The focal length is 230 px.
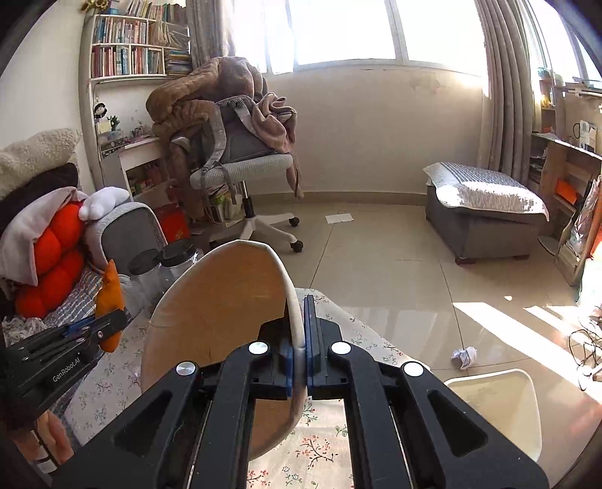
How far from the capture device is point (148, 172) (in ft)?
4.055

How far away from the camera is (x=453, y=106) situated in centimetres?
114.4

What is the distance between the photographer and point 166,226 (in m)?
1.236

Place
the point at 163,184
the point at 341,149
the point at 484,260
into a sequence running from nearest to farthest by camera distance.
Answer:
the point at 484,260, the point at 163,184, the point at 341,149

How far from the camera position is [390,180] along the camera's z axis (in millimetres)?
1605

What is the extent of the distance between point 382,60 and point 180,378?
181.4 centimetres

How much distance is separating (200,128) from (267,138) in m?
0.397

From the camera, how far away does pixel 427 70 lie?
3.520 feet

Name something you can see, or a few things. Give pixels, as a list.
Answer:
- empty white plastic bin [497,406]

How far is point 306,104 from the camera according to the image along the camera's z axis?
148.5 cm

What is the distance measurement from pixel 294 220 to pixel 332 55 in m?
1.260

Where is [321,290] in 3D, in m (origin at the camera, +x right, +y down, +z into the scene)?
(0.084, 0.182, 0.935)

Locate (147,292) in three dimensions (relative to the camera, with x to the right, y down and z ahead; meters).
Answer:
(-0.382, 0.114, 0.478)

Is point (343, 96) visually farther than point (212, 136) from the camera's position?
Yes

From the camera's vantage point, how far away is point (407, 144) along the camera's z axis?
1417 mm

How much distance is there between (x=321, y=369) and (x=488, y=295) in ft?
3.368

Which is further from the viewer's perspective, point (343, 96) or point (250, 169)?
point (343, 96)

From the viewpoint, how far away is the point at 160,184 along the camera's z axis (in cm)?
134.8
